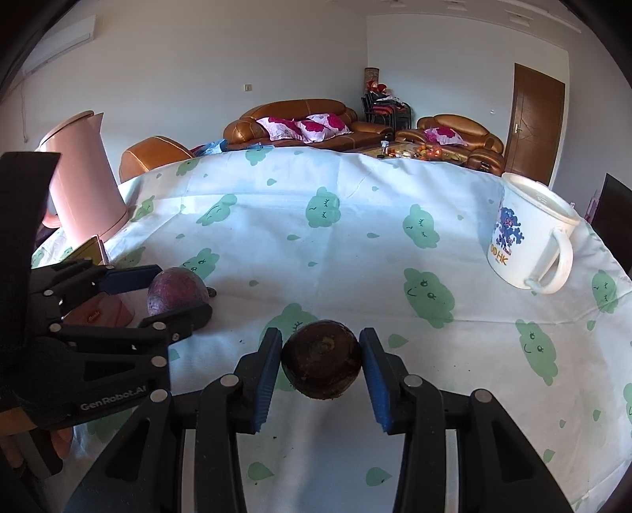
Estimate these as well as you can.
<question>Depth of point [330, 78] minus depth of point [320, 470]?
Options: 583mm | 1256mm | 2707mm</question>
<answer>2707mm</answer>
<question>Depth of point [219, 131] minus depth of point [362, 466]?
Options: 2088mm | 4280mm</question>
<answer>2088mm</answer>
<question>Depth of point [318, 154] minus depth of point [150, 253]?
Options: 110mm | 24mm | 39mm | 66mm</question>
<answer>66mm</answer>
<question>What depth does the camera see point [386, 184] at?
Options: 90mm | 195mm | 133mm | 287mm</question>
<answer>287mm</answer>
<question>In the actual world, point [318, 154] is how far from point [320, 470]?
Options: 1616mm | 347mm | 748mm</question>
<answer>347mm</answer>
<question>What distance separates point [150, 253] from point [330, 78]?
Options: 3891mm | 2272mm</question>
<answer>3891mm</answer>
